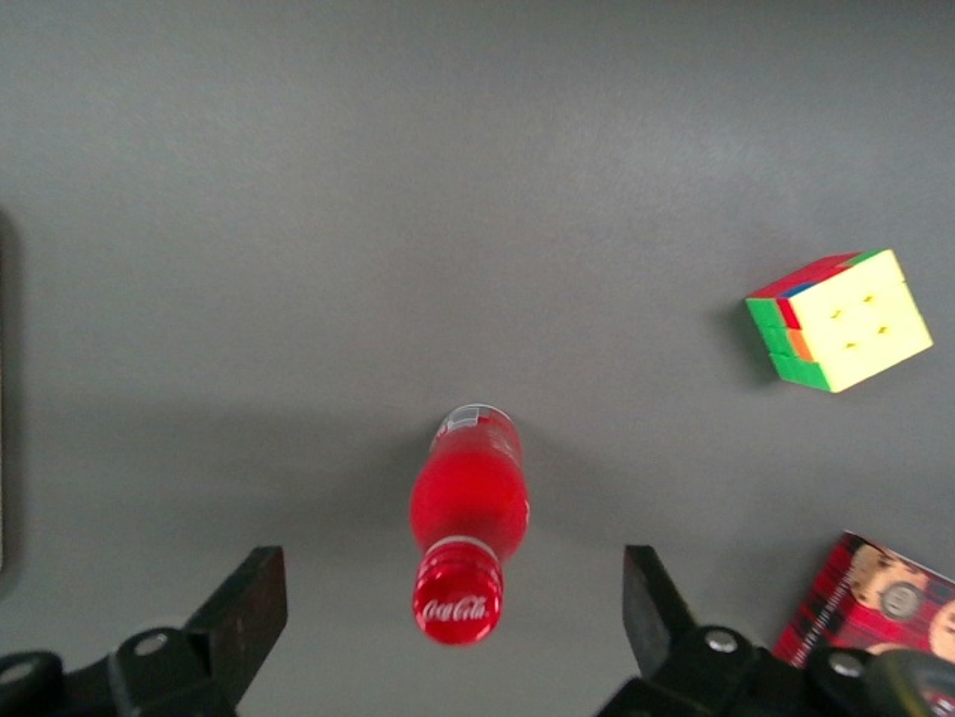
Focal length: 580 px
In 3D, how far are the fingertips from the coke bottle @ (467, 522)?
around 2.4 inches
